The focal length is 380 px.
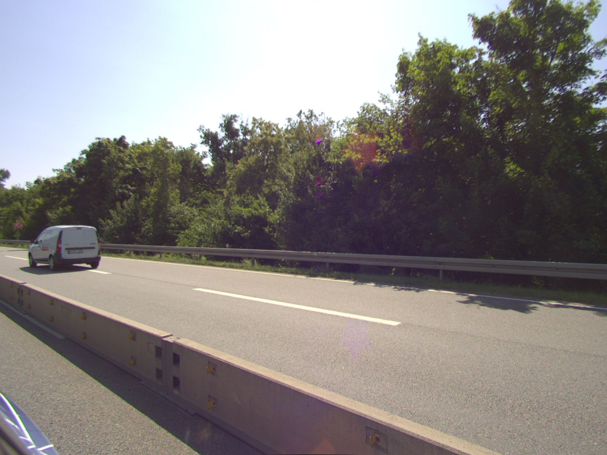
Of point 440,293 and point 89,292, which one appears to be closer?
point 440,293

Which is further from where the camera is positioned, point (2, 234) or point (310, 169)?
point (2, 234)

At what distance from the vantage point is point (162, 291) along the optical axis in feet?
32.5

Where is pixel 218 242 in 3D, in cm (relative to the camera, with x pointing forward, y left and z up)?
(2164, 480, -83)

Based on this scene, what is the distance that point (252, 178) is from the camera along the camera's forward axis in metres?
24.6

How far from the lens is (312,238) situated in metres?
14.8

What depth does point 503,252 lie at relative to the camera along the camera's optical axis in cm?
1088

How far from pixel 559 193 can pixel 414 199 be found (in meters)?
3.97

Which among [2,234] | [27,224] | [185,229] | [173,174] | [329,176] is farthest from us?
[2,234]

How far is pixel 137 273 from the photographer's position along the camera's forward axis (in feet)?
46.7

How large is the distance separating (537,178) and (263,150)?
16.5m

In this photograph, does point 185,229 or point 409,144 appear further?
point 185,229

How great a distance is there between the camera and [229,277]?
42.0 ft

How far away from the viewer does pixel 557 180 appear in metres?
9.79

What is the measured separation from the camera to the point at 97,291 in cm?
997

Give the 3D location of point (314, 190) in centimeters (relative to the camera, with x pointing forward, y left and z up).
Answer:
(1513, -46, 144)

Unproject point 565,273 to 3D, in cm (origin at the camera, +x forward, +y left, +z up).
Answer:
(800, -565, -97)

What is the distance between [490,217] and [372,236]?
12.1 feet

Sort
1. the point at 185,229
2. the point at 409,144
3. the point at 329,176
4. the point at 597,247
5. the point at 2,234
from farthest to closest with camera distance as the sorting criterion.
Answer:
the point at 2,234, the point at 185,229, the point at 329,176, the point at 409,144, the point at 597,247

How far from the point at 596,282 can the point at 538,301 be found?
2940mm

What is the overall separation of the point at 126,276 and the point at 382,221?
9057 mm

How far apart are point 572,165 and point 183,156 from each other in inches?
1452

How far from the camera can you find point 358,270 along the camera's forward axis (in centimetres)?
1374
